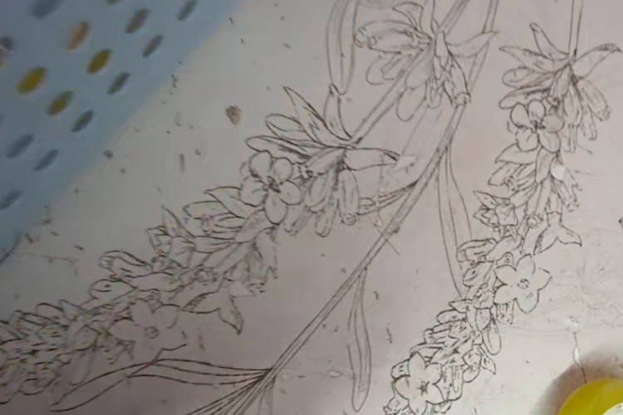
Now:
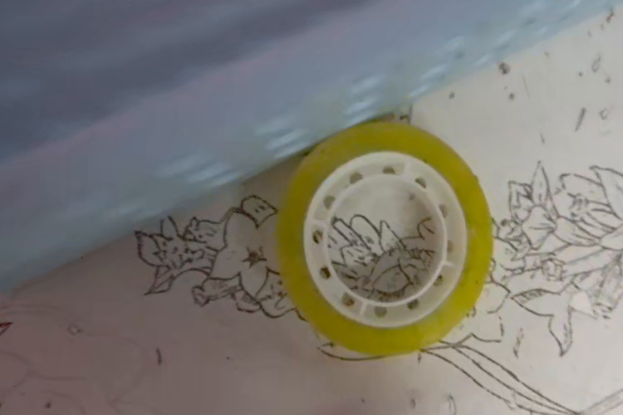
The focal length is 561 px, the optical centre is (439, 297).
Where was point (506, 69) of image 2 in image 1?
[110, 154]
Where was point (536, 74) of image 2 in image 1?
[135, 147]
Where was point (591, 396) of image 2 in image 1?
[274, 352]
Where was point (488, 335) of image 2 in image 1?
[175, 344]
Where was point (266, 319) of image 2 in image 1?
[0, 407]
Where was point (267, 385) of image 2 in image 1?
out of view
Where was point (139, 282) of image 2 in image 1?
out of view
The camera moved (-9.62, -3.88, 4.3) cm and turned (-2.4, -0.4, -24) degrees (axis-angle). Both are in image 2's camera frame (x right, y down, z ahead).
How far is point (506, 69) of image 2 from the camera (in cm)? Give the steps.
Match in image 1: (110, 154)
Lens distortion: small, but non-square pixels can throw off triangulation
Estimated depth ≈ 14.1 cm
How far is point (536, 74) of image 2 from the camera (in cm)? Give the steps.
Match in image 1: (135, 147)
Lens distortion: small, but non-square pixels can throw off triangulation
Estimated depth ≈ 14.2 cm
